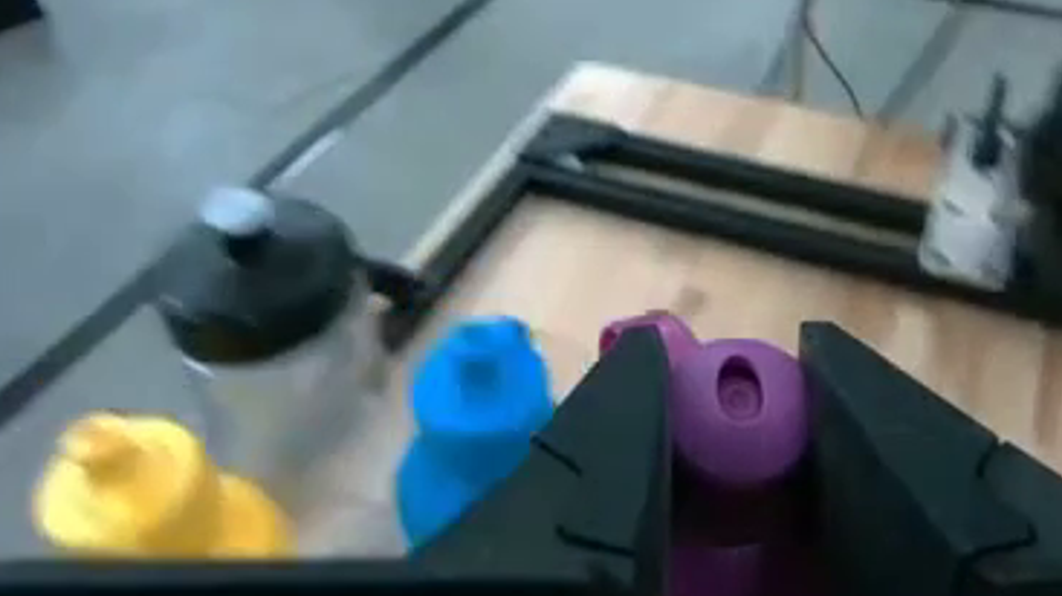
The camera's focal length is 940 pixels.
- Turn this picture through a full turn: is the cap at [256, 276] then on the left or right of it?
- left
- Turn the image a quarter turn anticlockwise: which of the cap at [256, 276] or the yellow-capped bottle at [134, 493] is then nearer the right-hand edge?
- the yellow-capped bottle
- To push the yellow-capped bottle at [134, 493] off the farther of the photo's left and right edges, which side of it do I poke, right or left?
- left
